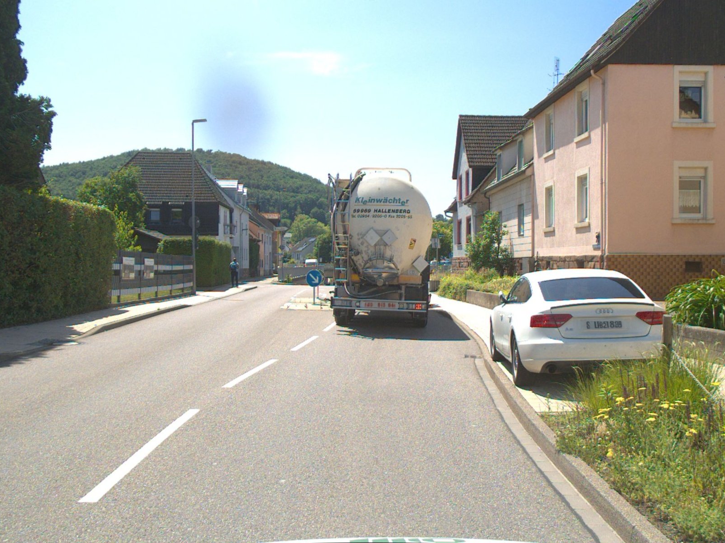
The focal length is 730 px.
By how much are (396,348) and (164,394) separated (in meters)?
6.67

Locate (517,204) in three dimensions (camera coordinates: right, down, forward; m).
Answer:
(7.17, -2.96, 33.86)

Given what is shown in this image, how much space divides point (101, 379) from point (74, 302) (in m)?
10.4

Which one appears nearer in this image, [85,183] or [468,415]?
[468,415]

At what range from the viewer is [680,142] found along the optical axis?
22717 millimetres

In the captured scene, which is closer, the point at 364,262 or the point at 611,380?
the point at 611,380

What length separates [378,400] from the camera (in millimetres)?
8566

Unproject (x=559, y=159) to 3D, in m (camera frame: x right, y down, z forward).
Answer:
(7.42, -4.03, 27.45)

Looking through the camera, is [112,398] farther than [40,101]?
No

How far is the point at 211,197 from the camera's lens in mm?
64873

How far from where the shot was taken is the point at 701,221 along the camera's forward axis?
22732mm

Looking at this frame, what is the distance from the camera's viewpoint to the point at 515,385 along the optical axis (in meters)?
9.17

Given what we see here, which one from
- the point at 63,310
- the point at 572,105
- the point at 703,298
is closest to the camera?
the point at 703,298

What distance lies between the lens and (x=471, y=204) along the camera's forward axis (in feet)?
145

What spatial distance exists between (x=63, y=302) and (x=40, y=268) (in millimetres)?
2038

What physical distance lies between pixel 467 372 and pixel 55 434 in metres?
6.32

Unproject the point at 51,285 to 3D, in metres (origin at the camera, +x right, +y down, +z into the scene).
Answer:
(-7.46, 0.31, 17.62)

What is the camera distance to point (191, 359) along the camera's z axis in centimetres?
1196

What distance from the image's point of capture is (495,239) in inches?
1386

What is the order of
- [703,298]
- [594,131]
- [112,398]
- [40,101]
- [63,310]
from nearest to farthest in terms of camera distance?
1. [112,398]
2. [703,298]
3. [40,101]
4. [63,310]
5. [594,131]

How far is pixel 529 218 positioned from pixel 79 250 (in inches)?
760

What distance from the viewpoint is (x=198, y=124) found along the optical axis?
3555 centimetres

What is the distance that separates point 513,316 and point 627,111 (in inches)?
616
